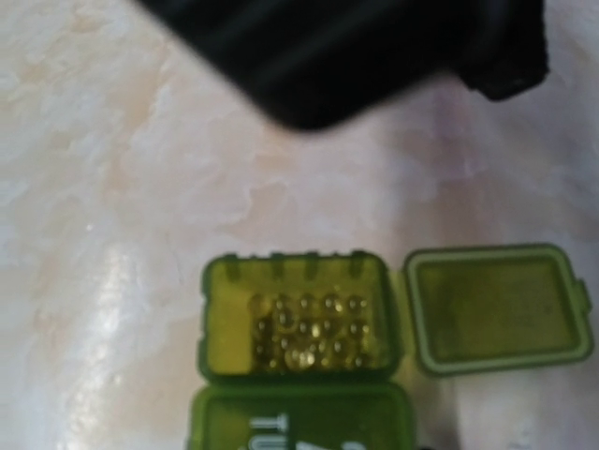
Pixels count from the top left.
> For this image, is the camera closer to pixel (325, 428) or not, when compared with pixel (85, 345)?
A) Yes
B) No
A)
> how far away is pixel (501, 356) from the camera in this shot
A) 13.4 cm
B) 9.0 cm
B)
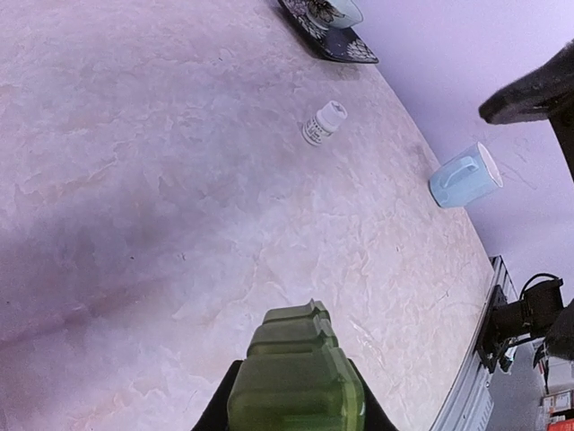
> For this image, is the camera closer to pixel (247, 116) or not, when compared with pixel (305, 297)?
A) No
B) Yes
A)
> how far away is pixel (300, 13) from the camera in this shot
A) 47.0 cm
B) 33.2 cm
A)
